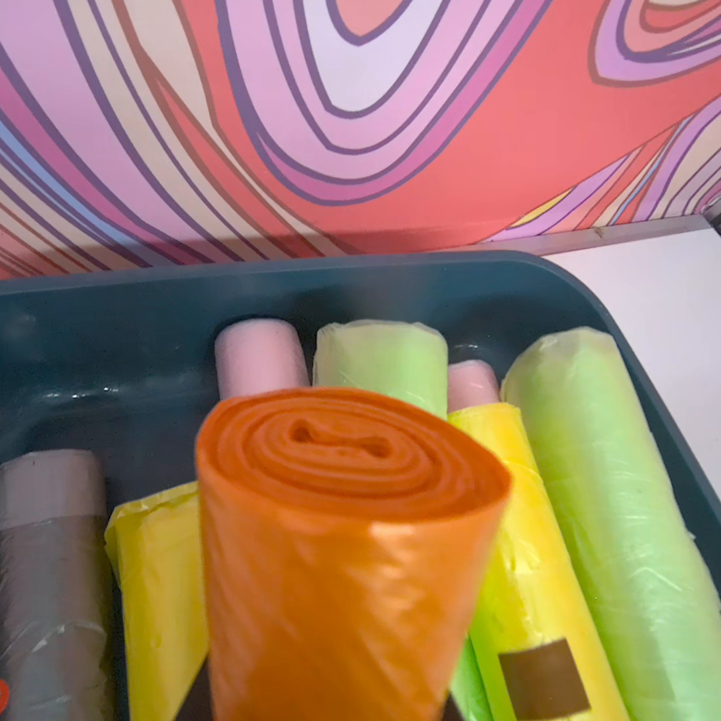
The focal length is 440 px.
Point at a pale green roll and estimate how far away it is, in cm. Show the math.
Location: (389, 358)
Endpoints: (316, 341), (447, 374)
Apparent size = √((447 - 316)² + (374 - 341)²) = 135 px
Actual size ≈ 5.4 cm
Depth = focal length · actual size / apparent size = 440 · 5.4 / 135 = 17.6 cm
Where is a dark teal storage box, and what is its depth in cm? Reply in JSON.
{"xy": [16, 367], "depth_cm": 21.1}
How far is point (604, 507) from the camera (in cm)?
17.8
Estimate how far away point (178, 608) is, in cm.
16.8
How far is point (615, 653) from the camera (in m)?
0.164
